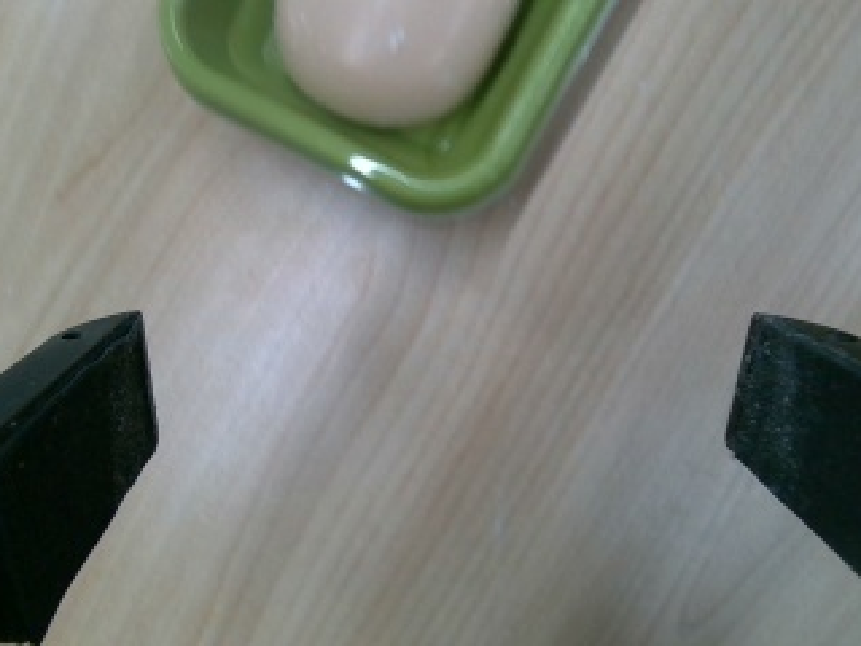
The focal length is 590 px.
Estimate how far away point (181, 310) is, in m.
0.178
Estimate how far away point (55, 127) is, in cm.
17.8
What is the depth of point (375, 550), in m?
0.177
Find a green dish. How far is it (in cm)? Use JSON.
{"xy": [437, 168], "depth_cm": 13.4}
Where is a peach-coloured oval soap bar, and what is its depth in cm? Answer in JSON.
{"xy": [388, 60], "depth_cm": 12.9}
